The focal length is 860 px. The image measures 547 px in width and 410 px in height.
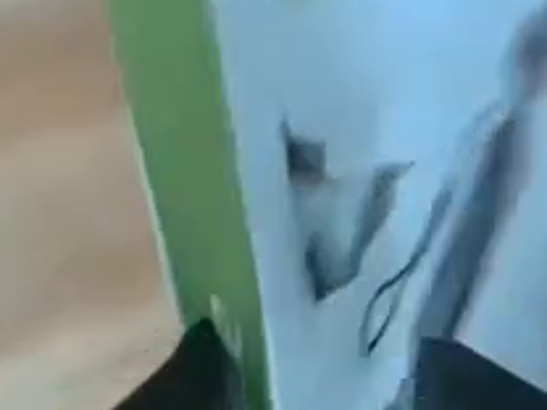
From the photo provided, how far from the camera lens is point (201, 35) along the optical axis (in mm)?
92

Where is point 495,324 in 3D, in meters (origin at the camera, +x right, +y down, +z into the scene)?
(0.036, 0.019, 0.138)

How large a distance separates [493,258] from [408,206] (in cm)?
2.4

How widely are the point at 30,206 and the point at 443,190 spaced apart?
103mm

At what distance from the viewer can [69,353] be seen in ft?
0.642

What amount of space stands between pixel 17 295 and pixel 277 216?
0.107 meters

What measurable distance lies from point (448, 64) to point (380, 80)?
0.60 inches

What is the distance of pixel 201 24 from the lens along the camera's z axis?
91mm

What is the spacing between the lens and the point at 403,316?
0.122 m

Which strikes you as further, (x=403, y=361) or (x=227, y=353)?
(x=403, y=361)

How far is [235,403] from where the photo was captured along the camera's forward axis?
10.8cm

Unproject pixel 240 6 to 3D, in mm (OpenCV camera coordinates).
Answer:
(-4, -21, 93)

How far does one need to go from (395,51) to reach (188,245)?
0.037m

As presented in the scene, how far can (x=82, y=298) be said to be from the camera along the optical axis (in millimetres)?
197

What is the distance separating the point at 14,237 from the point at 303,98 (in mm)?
108

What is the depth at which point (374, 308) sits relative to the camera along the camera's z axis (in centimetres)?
11.6

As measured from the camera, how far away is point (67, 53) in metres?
0.193

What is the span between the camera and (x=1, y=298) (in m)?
0.187

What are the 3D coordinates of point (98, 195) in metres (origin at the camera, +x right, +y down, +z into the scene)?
(-0.040, -0.002, 0.198)
